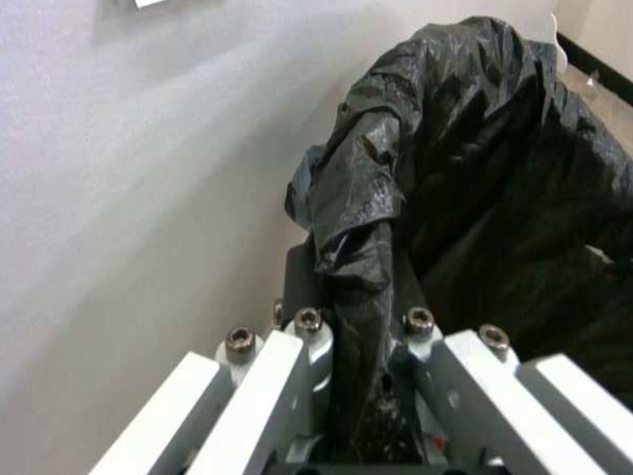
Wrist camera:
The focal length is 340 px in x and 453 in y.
Input: Let me know the depth of the surface at column 613, row 222.
Output: 18.2 centimeters.
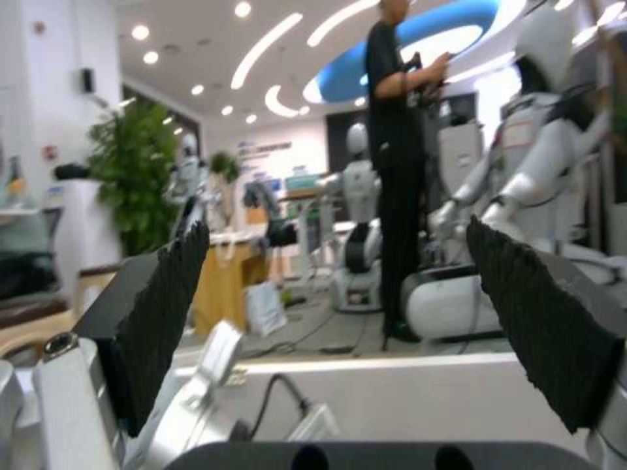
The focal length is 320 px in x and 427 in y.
Input: Let me know the depth of the surface at column 498, row 141.
Output: 112.4 centimeters.
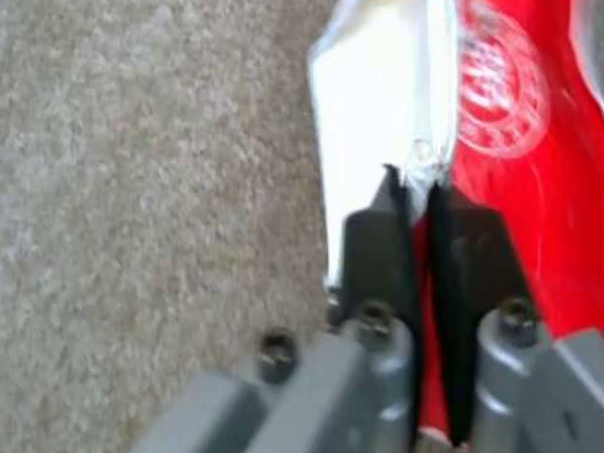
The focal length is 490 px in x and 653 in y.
Input: Let me know the depth of the surface at column 136, row 393.
Output: 15.1 centimeters.
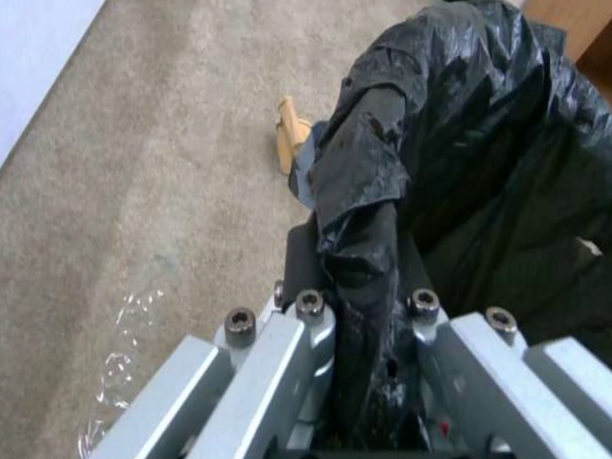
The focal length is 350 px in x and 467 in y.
Input: Let me know the depth of the surface at column 379, row 358.
Output: 8.8 centimeters.
